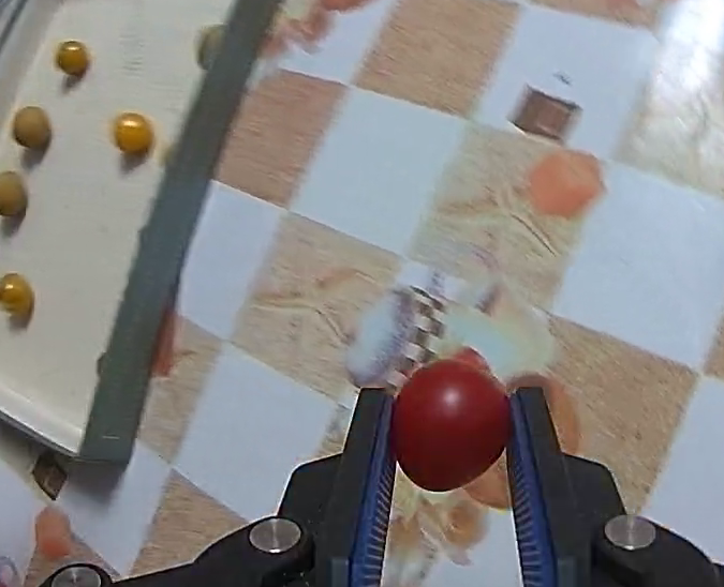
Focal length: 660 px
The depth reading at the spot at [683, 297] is 22.3 cm.
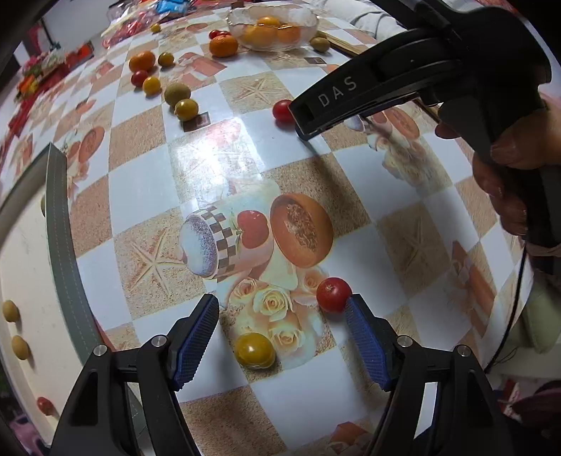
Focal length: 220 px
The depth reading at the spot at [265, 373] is 11.7 cm.
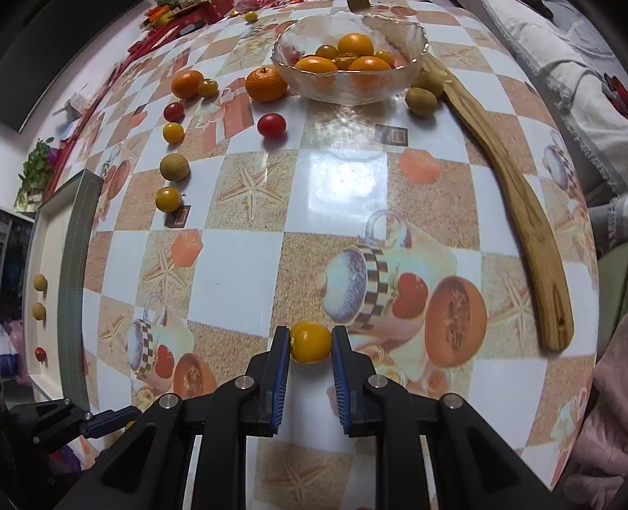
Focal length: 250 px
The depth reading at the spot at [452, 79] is 15.7 cm.
